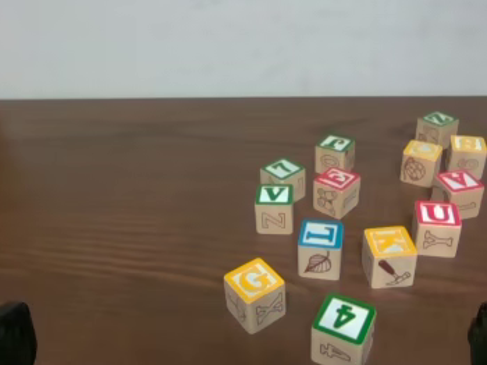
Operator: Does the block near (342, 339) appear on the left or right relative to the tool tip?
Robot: Right.
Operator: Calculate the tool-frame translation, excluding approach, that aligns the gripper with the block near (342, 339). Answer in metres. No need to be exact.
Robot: 0.05 metres right and 0.12 metres down.
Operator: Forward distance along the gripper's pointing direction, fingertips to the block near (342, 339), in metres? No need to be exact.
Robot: 0.11 metres.
